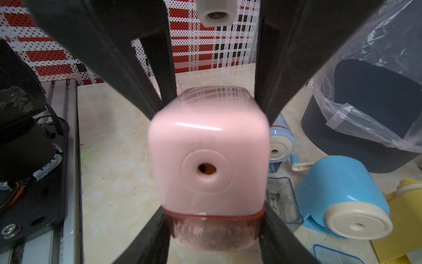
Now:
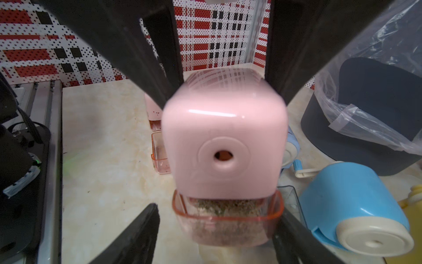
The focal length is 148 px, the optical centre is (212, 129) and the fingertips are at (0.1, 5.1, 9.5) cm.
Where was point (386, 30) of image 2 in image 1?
[375, 35]
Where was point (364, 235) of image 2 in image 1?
[349, 218]
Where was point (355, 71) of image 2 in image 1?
[348, 72]
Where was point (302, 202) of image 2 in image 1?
[296, 193]
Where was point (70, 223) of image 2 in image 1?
[89, 204]
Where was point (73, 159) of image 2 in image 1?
[88, 150]
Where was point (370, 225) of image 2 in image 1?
[354, 209]
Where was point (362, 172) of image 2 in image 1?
[350, 165]
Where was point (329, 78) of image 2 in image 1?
[325, 78]
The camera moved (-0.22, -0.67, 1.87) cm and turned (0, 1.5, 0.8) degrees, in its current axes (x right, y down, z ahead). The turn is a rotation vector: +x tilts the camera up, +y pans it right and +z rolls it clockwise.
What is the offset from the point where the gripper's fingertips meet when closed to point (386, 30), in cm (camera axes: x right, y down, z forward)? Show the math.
Match in image 1: (375, 35)
Lens distortion: small
Without the rotation = (375, 35) rotated by (0, -1.5, -0.8) degrees = (365, 35)
Parallax in x = 365 - 386 = -21 px
Pixels from centre = 365 - 212 = 153 px
Depth = (focal length * move right - pixels from centre * move ahead) / parallax = (148 * (-0.22) - 153 * 1.87) / (-21) = (-32.56 - 286.11) / (-21) = -318.67 / (-21) = 15.2 cm
Right of the camera: about 18.0 cm
Down from the camera: about -9.5 cm
From the fingertips = (right, down, depth) - fingertips = (18.0, -9.5, 15.2) - (0.1, 5.1, 9.5) = (17.9, -14.6, 5.7) cm
Between the fingers? no
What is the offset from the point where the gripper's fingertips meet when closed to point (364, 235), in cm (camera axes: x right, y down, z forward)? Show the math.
Match in image 1: (349, 218)
Lens distortion: small
Without the rotation = (349, 218) rotated by (0, -1.5, -0.8) degrees = (343, 214)
Parallax in x = 343 - 364 = -21 px
Pixels from centre = 343 - 212 = 131 px
Depth = (focal length * move right - pixels from centre * move ahead) / parallax = (148 * (-0.22) - 131 * 1.87) / (-21) = (-32.56 - 244.97) / (-21) = -277.53 / (-21) = 13.2 cm
Right of the camera: about 13.6 cm
Down from the camera: about 8.8 cm
From the fingertips = (right, down, depth) - fingertips = (13.6, 8.8, 13.2) - (0.1, 5.1, 9.5) = (13.5, 3.7, 3.7) cm
Between the fingers? no
